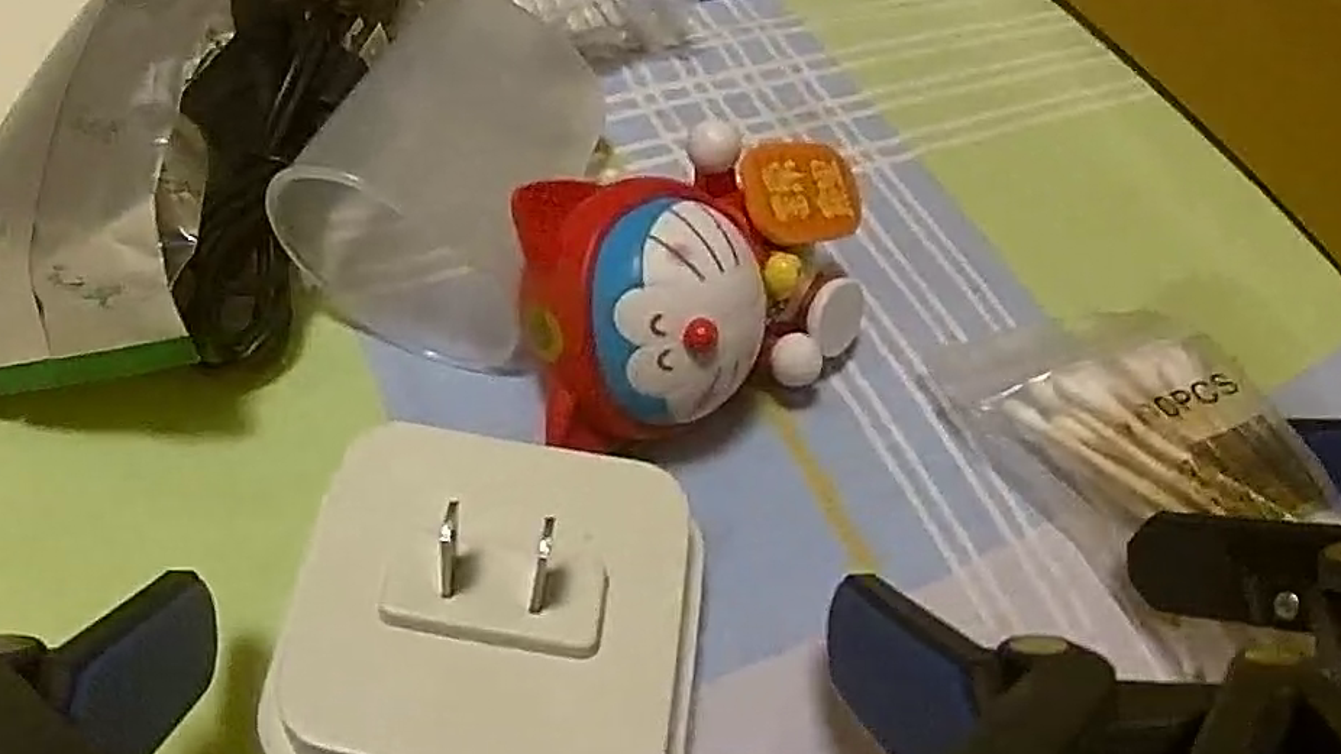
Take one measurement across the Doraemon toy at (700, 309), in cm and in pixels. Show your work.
True size ≈ 3.9 cm
Endpoints: (655, 177), (730, 397)
Size in pixels = √((730 - 655)² + (397 - 177)²) = 232 px
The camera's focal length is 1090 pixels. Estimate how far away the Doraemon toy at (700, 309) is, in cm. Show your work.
Depth = focal length · true size / size in pixels = 1090 · 3.9 / 232 = 18.3 cm
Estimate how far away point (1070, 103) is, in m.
0.278
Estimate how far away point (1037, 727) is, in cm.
8.1
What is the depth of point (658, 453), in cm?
20.2
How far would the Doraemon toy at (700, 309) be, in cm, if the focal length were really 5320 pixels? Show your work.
Depth = focal length · true size / size in pixels = 5320 · 3.9 / 232 = 89.4 cm
